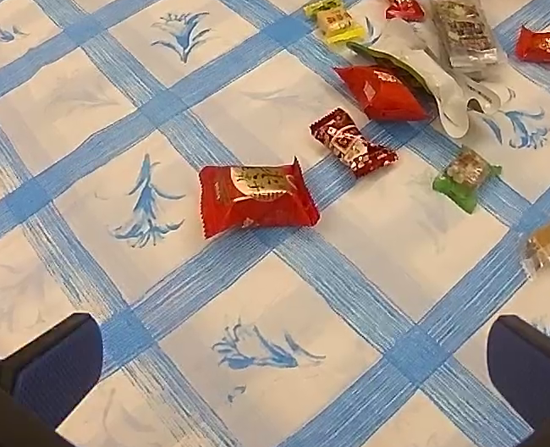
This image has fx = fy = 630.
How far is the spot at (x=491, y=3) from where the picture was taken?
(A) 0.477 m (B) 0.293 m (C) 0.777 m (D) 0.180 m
A
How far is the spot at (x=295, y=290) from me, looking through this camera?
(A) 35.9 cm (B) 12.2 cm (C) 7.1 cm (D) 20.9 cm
A
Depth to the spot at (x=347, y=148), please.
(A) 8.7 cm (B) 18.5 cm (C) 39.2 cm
C
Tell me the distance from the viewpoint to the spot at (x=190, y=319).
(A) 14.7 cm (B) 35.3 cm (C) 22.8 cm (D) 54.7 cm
B
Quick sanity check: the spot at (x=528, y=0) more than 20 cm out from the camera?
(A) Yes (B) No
A
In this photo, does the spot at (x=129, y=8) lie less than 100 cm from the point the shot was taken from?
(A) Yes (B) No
A
